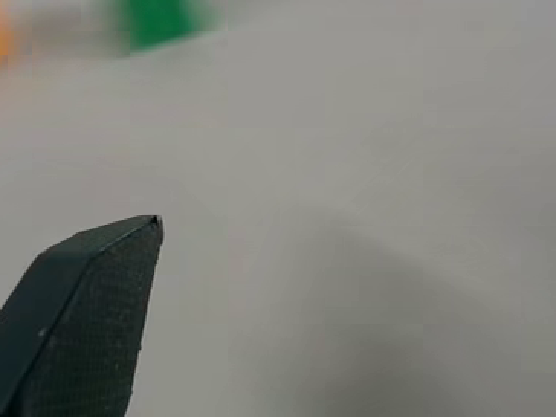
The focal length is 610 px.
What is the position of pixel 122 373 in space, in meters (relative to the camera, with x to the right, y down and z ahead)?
(-0.021, 0.022, 0.084)

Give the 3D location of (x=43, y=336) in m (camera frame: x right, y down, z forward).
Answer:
(-0.024, 0.013, 0.064)

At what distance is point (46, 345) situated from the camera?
0.209 feet

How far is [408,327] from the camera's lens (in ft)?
0.404

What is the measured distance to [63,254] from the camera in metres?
0.078

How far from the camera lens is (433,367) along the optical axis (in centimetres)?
11.3

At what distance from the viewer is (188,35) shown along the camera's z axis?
0.241 meters

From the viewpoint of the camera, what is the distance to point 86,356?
0.072 m

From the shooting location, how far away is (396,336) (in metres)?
0.122

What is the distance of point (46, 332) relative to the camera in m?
0.065

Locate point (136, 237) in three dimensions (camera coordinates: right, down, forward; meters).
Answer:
(-0.021, 0.004, 0.092)

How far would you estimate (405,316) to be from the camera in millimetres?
125
